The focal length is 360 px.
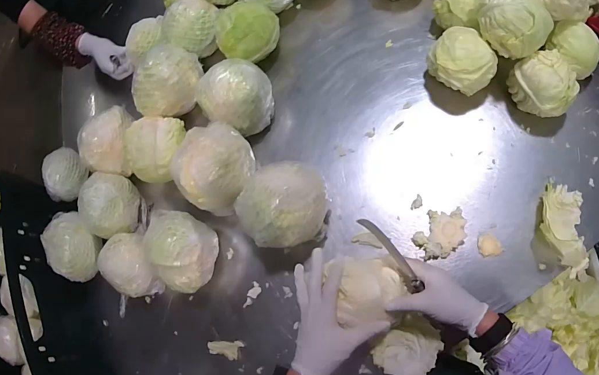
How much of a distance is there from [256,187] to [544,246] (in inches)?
18.34

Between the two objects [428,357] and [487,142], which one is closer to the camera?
[428,357]

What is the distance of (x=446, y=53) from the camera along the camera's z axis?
50.4cm

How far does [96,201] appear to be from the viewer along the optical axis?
581 mm

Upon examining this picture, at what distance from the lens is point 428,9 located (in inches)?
25.24

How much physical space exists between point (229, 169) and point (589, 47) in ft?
2.138

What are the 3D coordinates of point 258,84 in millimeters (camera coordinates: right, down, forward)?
(-73, -173, 589)

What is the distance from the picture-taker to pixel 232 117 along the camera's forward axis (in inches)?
23.55

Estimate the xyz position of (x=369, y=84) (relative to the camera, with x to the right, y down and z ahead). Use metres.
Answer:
(0.128, -0.193, 0.636)

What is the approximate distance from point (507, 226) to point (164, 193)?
2.239 feet

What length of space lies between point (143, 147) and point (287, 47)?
0.358m

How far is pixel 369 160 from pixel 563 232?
1.176 feet

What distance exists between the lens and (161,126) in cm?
60.9

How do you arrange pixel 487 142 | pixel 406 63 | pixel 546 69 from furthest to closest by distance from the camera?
pixel 406 63
pixel 487 142
pixel 546 69

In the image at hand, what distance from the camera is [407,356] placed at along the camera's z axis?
0.481 m

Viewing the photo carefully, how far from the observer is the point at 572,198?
46.6 centimetres

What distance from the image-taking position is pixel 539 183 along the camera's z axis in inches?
19.77

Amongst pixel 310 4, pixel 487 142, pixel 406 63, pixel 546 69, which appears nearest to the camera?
pixel 546 69

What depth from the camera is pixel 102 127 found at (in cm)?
61.8

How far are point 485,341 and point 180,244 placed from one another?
452 millimetres

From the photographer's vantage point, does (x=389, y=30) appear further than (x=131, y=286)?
Yes

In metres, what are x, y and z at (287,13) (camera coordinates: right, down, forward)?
(-0.038, -0.387, 0.730)

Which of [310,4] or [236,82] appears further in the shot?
[310,4]
